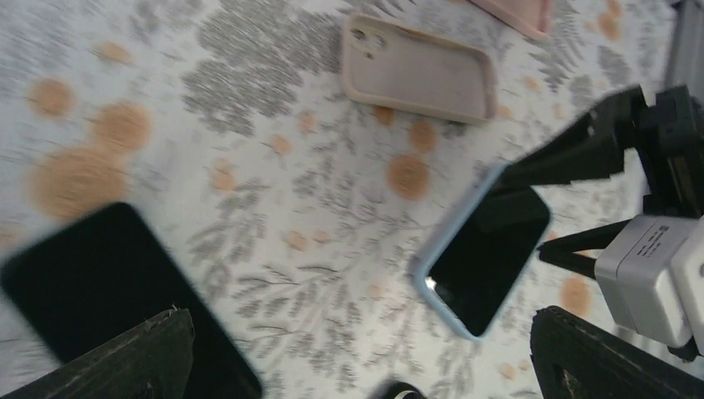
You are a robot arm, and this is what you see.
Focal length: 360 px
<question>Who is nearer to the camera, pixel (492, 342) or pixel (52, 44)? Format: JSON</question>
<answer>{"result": "pixel (52, 44)"}</answer>
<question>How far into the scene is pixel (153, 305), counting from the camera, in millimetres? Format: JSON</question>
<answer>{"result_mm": 201}</answer>
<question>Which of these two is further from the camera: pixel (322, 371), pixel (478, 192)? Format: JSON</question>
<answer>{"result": "pixel (478, 192)"}</answer>
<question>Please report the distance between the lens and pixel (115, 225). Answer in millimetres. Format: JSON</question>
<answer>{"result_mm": 201}</answer>
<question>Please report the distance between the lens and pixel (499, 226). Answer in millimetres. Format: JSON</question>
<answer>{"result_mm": 309}</answer>
